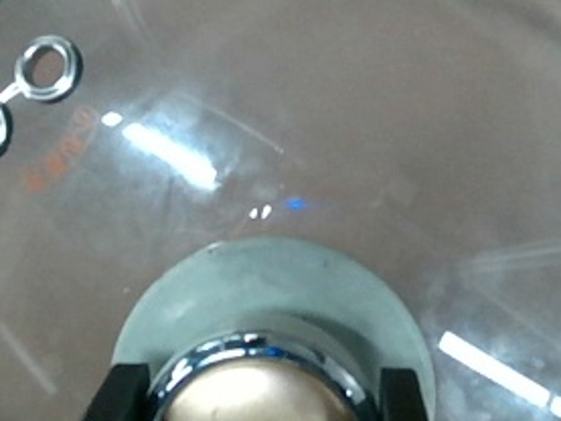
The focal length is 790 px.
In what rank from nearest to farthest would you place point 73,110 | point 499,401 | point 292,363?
point 292,363 → point 73,110 → point 499,401

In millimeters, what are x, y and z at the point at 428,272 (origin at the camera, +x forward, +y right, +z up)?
(285, 54, -22)

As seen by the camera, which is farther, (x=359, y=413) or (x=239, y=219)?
(x=239, y=219)

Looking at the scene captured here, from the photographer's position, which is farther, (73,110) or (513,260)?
(513,260)

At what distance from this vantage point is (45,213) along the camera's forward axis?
0.256 meters

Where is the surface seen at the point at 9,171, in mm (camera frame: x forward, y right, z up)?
(240, -82, 12)

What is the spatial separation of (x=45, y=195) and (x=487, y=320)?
6.06 inches

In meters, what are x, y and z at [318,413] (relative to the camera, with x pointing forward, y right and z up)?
(0.147, 0.007, -0.037)

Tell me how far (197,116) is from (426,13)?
0.087 meters

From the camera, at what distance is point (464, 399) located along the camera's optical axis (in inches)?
10.44

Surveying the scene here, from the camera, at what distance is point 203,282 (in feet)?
0.560

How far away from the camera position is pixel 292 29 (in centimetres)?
26.9

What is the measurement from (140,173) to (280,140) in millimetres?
51

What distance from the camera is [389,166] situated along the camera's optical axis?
0.931ft

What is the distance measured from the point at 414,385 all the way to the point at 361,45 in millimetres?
148

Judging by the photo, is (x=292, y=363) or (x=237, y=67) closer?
(x=292, y=363)

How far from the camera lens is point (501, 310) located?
274mm

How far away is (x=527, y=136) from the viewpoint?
27.4 centimetres

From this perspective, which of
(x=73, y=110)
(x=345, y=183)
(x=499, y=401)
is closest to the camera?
(x=73, y=110)

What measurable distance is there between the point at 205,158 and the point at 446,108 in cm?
8.7

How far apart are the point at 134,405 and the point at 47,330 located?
0.136 meters

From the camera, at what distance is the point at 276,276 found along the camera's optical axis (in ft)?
0.561

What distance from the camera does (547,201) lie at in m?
0.275
